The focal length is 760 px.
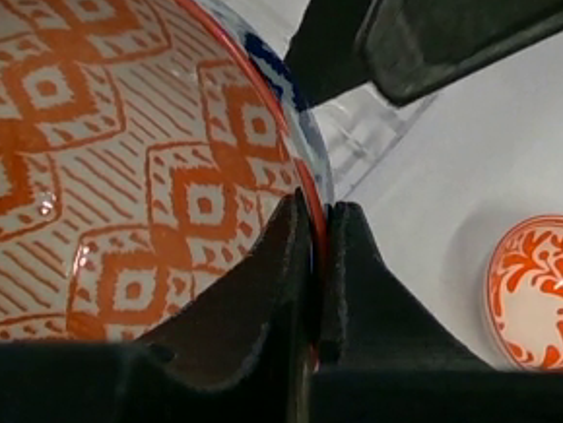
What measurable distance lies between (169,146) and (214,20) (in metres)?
0.061

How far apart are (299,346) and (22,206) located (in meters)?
0.134

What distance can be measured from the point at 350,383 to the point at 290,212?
0.100m

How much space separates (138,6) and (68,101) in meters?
0.040

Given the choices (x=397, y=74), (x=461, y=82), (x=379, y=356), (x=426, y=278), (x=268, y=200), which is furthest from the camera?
(x=461, y=82)

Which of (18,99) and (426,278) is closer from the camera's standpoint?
(18,99)

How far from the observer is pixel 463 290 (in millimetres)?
516

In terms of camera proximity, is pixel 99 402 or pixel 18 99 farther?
pixel 18 99

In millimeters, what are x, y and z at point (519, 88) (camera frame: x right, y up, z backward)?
(192, 99, -593)

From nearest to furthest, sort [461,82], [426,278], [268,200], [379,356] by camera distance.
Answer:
[379,356]
[268,200]
[426,278]
[461,82]

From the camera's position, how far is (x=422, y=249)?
0.520 m

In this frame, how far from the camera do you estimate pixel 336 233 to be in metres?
0.122

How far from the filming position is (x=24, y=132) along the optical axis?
0.631 feet

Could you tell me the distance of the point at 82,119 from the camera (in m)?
0.192

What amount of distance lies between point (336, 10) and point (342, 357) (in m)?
0.151

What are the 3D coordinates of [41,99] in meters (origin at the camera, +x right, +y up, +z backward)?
(-0.058, 0.027, -0.188)

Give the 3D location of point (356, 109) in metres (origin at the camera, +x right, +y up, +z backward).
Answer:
(0.055, 0.075, -0.550)

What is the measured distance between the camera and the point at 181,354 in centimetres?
7.8

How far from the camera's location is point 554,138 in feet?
1.904

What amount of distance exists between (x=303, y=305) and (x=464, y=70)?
52mm

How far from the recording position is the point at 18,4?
16.3 cm

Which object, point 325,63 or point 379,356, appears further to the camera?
point 325,63

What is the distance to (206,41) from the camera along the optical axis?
6.29 inches
